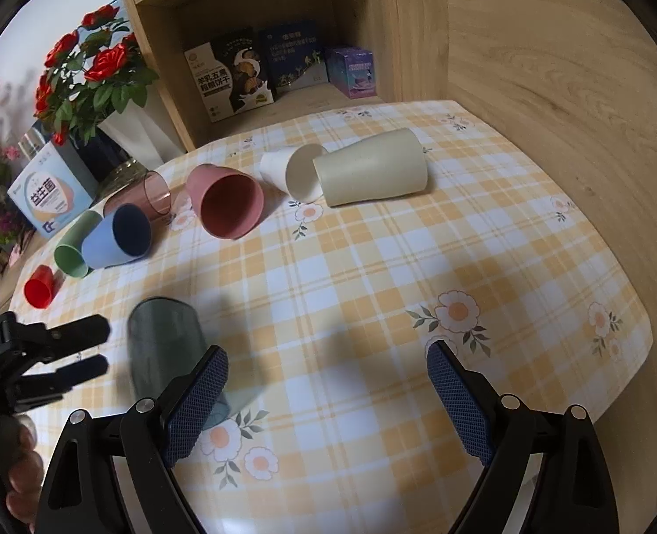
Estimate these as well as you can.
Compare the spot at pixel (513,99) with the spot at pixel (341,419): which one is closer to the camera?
the spot at pixel (341,419)

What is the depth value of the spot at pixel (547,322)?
roughly 0.178m

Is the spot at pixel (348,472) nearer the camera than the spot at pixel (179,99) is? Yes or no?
yes

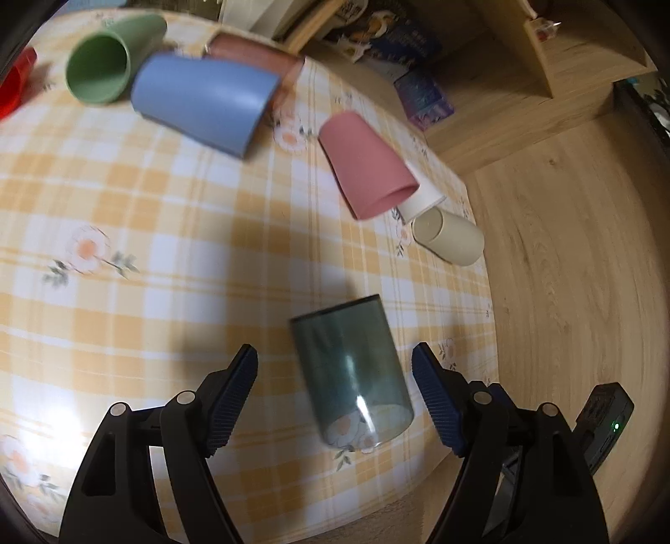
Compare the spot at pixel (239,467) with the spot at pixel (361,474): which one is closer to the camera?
the spot at pixel (239,467)

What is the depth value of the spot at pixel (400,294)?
roughly 0.278m

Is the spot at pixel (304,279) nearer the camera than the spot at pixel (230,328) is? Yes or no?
no

